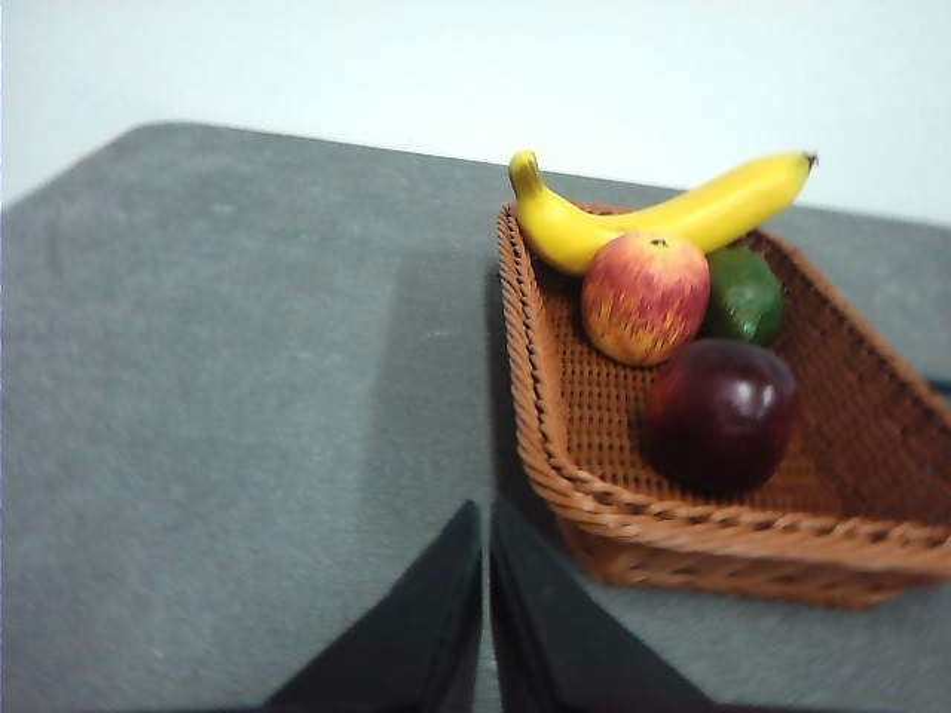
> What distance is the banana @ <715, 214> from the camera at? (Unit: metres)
About 0.414 m from the camera.
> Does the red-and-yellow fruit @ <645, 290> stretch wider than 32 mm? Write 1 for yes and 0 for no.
1
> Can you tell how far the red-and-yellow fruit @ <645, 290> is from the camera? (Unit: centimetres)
The red-and-yellow fruit @ <645, 290> sits about 35.0 cm away.
